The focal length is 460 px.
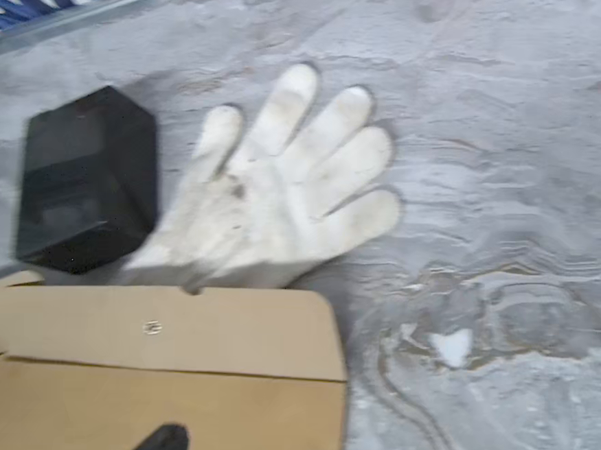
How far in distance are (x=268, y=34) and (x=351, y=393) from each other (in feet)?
0.853

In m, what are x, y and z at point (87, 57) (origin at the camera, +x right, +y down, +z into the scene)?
(-0.181, -0.142, 0.465)

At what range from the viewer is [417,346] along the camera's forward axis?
249 millimetres

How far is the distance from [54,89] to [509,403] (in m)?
0.446

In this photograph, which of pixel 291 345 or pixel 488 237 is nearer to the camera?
pixel 488 237

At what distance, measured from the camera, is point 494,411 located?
0.724ft

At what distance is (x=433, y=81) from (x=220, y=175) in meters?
0.159

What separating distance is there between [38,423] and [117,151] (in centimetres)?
16.7

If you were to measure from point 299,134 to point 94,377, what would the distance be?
0.632 feet

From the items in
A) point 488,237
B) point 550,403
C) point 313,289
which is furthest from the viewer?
point 313,289

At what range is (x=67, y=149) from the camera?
1.162 feet

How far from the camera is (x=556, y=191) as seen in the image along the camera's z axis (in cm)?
23.5

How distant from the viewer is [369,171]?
29.3 centimetres

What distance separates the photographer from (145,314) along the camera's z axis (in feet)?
1.069

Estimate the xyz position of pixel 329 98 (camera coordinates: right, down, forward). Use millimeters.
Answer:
(22, -84, 328)

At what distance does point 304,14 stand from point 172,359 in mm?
248

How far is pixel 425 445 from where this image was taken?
0.233 metres

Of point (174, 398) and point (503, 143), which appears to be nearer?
point (503, 143)

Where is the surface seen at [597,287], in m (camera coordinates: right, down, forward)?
(0.152, 0.031, 0.212)

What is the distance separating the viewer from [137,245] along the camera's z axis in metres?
0.352

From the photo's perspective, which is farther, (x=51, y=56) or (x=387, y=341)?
(x=51, y=56)

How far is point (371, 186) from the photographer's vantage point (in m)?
0.290

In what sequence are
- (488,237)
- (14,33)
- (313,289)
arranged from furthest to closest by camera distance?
1. (14,33)
2. (313,289)
3. (488,237)
